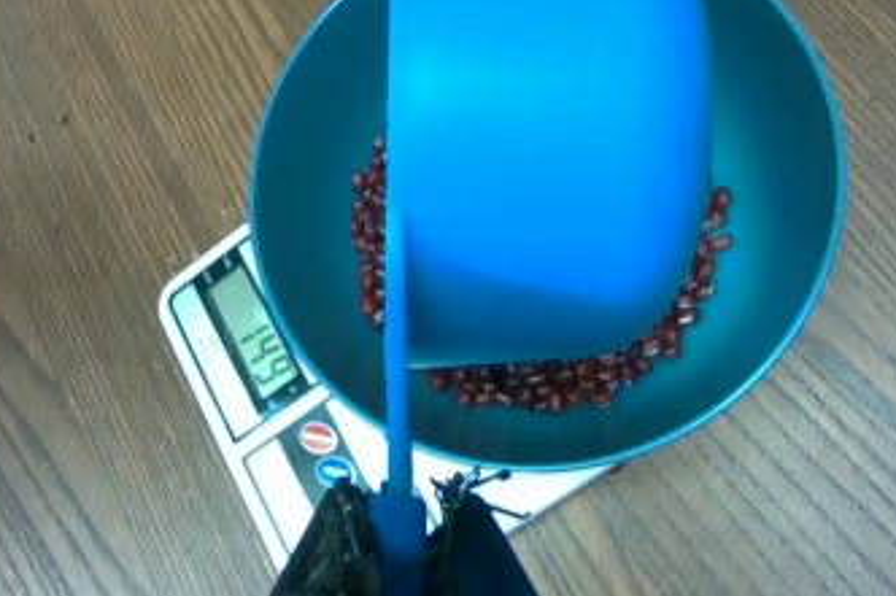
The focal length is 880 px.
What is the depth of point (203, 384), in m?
0.34
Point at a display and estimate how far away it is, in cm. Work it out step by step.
Position in the image: (255, 338)
Endpoints: (223, 276), (280, 389)
Size in the image = sqrt((280 - 223)**2 + (389 - 276)**2) = 127 px
Physical size ~ 5.2 cm
Distance from the camera = focal length * physical size / size in the image = 880 * 5.2 / 127 = 36.0 cm
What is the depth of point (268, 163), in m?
0.27
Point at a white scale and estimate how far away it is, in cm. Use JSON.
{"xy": [295, 443], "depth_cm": 32.7}
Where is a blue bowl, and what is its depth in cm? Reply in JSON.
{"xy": [775, 111], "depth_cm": 25.9}
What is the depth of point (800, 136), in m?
0.25
